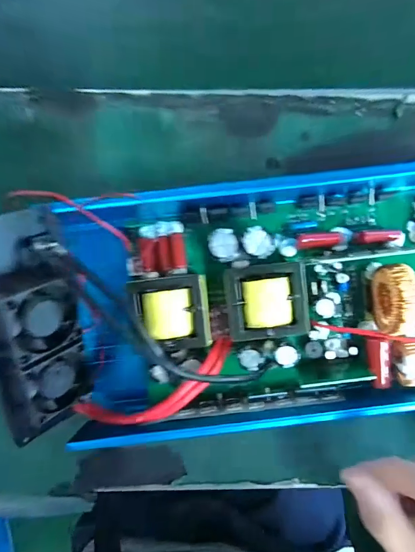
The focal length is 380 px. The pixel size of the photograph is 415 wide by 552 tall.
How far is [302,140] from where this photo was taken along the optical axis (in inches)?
10.30

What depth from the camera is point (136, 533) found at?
0.36 meters

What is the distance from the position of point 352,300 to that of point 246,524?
0.28m

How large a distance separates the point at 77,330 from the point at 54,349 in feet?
0.05

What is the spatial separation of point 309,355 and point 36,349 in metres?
0.16

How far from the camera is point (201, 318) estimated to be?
0.22m

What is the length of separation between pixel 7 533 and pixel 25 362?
3.735 feet

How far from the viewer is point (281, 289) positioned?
219 millimetres

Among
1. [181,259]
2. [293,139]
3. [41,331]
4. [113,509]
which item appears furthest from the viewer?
[113,509]

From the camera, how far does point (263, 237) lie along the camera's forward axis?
205 mm

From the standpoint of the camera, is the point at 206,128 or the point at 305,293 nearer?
the point at 305,293

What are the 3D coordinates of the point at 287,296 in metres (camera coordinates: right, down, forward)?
(0.049, 0.013, 0.218)

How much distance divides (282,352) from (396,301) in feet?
0.23

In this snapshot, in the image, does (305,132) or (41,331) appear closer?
(41,331)

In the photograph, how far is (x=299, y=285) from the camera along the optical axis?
218 millimetres

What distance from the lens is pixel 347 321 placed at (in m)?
0.24

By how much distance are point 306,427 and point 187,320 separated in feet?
0.45

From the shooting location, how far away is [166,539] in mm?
358

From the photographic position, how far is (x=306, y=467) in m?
0.27

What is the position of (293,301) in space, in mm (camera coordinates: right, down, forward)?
(53, 16, 219)

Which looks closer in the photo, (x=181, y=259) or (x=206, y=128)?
(x=181, y=259)

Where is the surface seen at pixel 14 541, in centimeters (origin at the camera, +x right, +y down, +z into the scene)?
(-53.4, 75.0, 105.0)

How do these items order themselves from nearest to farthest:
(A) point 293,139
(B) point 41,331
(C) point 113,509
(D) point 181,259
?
1. (B) point 41,331
2. (D) point 181,259
3. (A) point 293,139
4. (C) point 113,509
